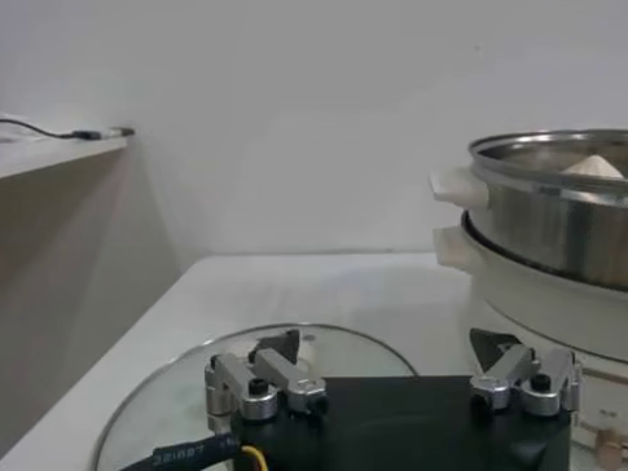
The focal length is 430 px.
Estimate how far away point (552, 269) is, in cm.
30.2
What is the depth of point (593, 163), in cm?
43.8
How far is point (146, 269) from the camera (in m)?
0.750
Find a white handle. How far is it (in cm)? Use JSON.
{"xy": [459, 189], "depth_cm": 35.7}
